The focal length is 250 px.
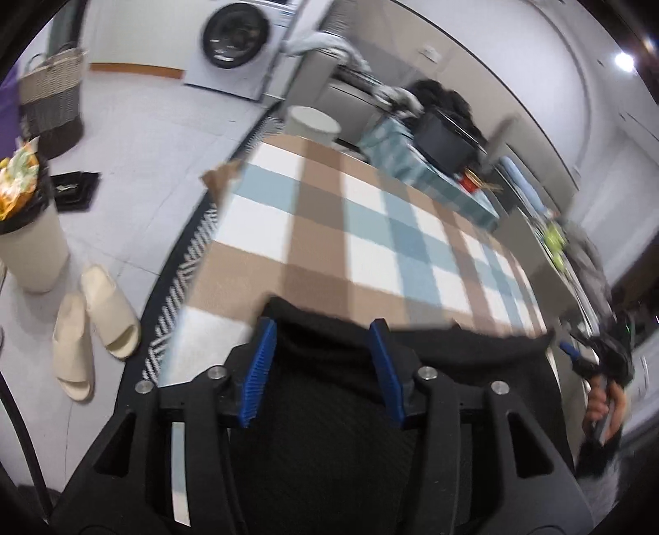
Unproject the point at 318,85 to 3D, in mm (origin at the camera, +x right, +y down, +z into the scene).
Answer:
(-4, -1158, 1366)

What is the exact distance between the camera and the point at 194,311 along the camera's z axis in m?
0.18

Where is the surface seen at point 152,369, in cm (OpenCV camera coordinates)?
(-42.3, 27.0, 50.4)

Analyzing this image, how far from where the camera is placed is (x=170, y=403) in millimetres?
62

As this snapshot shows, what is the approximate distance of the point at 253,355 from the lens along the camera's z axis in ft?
0.29

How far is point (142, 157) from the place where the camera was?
927mm

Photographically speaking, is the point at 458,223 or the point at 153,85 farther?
the point at 153,85

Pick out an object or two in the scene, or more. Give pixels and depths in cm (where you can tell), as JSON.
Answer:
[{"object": "washing machine", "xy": [235, 41]}, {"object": "full bin", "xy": [29, 247]}, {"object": "woven basket", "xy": [50, 95]}, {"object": "black garment", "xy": [453, 350]}, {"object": "black box", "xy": [445, 140], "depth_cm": 97.7}, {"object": "white stool", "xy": [313, 124], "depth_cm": 128.8}]

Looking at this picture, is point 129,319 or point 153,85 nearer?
point 129,319

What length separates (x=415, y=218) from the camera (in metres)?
0.41

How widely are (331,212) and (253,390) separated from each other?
263mm

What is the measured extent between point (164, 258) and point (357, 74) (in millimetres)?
1675

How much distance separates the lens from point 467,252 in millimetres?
433

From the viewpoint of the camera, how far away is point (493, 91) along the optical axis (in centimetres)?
159.2

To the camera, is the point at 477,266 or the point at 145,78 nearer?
the point at 477,266

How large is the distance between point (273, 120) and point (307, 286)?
5.795 feet

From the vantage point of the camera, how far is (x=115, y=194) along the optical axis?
760mm

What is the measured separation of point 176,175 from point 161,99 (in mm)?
986
